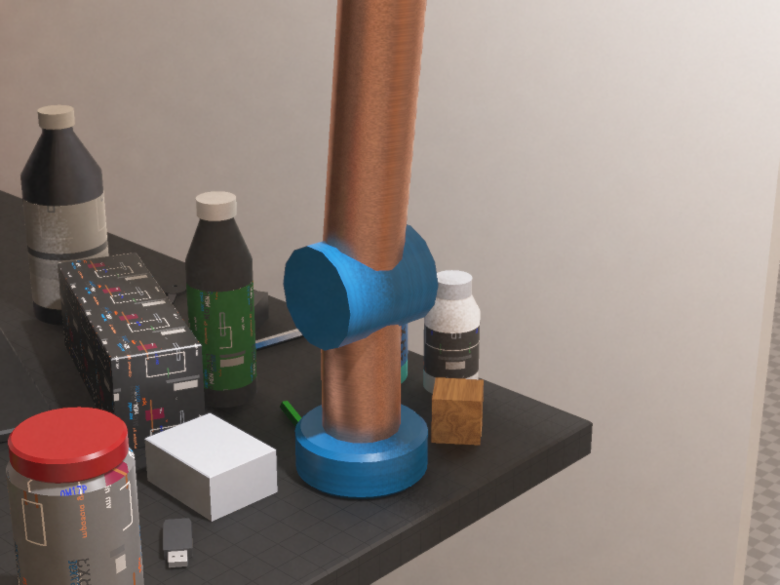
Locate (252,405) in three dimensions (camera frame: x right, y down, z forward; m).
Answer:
(-0.107, 0.087, 1.125)

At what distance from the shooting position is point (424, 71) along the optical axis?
143.7cm

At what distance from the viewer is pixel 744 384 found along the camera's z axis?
50.30 inches

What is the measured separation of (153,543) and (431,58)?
65.3cm

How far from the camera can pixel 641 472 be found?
4.555 feet

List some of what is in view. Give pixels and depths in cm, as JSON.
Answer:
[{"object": "block", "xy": [457, 410], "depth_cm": 105.7}]

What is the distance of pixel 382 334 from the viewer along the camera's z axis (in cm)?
96.9

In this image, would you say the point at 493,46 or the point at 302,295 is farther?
the point at 493,46

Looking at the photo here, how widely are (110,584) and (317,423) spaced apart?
0.241 m

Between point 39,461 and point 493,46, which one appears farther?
point 493,46

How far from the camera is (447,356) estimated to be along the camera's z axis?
44.30 inches

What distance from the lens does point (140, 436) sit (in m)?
1.057

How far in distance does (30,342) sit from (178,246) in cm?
58.4

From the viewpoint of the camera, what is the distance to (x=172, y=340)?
3.462 ft

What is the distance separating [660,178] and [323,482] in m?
0.464

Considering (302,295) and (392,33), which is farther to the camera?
(302,295)

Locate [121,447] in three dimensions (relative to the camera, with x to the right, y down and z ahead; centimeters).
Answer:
(-14.9, 8.6, 80.5)

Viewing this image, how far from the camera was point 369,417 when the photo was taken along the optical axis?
3.243ft
